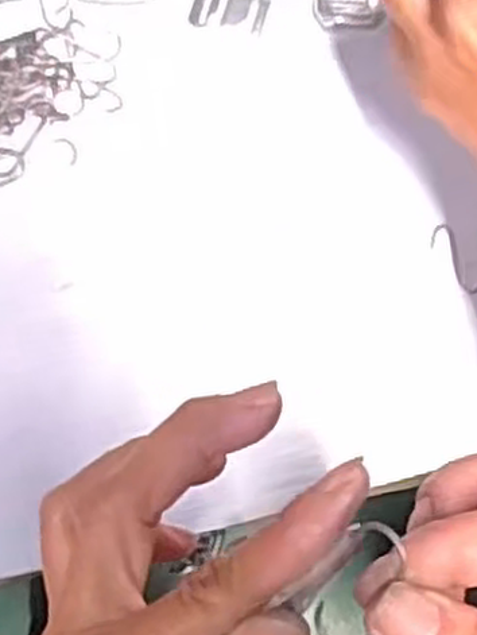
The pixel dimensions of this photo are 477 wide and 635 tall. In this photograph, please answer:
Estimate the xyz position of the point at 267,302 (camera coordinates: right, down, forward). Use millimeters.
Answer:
(13, -6, 447)

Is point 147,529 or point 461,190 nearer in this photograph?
point 147,529

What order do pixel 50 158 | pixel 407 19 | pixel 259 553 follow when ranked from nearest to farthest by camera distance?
pixel 259 553
pixel 407 19
pixel 50 158

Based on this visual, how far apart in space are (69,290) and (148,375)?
0.167 feet

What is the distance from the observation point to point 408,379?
446 millimetres

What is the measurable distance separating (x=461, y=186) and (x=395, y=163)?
3.3 centimetres

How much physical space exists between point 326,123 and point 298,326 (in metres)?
0.097

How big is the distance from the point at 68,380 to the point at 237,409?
0.212 meters

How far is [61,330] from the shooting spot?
1.396ft

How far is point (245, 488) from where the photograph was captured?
422 millimetres

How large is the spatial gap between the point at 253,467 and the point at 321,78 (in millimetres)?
185

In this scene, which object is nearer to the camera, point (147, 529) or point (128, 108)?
point (147, 529)

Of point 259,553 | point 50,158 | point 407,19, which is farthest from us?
point 50,158

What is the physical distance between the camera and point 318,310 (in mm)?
450

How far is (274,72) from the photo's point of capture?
18.37 inches

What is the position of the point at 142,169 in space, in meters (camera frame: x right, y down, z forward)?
(-0.044, -0.066, 0.448)

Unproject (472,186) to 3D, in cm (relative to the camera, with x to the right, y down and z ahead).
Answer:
(11.0, -6.1, 46.4)

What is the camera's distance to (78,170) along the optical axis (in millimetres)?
443

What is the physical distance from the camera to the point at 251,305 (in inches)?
17.54

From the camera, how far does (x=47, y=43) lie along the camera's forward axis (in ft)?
1.482

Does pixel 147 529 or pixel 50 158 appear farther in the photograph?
pixel 50 158

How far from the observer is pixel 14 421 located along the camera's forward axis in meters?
0.416

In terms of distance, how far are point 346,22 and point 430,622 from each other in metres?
0.338
